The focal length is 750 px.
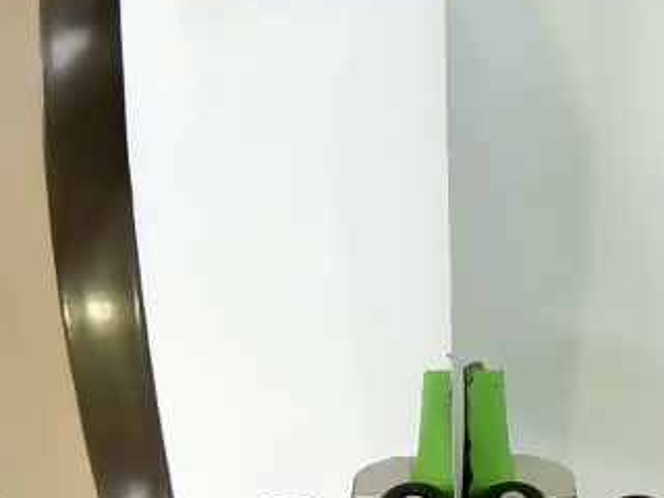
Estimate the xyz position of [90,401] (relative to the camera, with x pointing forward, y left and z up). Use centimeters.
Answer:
(29.3, 10.0, -6.2)

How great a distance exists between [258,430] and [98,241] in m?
0.092

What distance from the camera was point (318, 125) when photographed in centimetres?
19.0

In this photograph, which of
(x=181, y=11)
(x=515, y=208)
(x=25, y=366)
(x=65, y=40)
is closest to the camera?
(x=515, y=208)

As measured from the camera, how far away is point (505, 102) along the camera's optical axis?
0.491ft

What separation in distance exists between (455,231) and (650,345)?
0.167 ft

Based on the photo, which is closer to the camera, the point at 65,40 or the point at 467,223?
the point at 467,223

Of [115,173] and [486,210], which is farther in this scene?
[115,173]

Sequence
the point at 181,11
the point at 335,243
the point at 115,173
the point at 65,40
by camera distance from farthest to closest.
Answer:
1. the point at 115,173
2. the point at 65,40
3. the point at 181,11
4. the point at 335,243

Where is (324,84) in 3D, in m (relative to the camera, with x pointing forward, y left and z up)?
(0.185, 0.002, 0.041)

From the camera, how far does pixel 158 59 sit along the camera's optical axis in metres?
0.233

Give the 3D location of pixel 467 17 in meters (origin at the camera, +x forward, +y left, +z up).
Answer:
(0.151, -0.028, 0.049)

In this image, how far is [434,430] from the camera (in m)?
0.124

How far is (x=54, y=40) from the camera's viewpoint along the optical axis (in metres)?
0.243

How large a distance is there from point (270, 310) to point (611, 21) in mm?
133

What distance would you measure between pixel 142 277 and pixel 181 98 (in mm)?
75

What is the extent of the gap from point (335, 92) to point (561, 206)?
0.216 feet

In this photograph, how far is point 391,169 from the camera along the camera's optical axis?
0.176 metres

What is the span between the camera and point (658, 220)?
0.432ft

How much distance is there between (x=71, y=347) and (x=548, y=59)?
218 mm

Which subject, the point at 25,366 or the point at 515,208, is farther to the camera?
the point at 25,366

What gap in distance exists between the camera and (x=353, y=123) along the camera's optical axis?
0.594 ft

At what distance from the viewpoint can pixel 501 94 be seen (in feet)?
0.492
